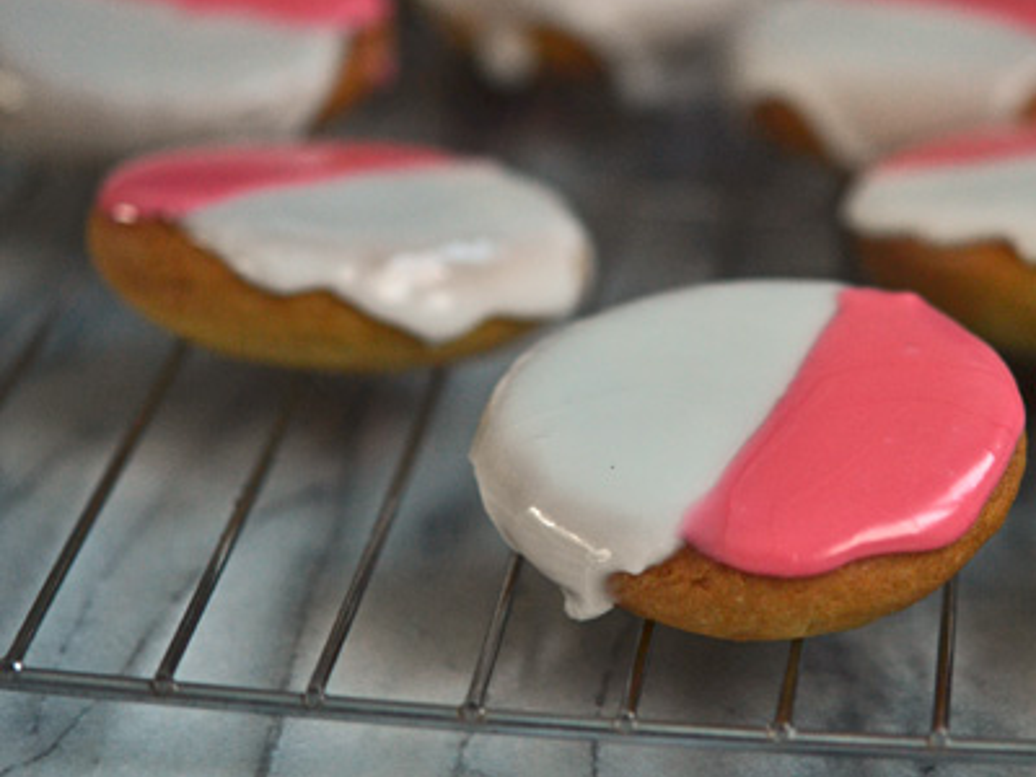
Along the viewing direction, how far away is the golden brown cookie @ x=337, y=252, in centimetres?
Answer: 37.7cm, roughly.
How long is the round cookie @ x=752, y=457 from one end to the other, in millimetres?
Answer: 68mm or so.
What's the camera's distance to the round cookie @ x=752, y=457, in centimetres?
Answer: It's about 33.4cm away.
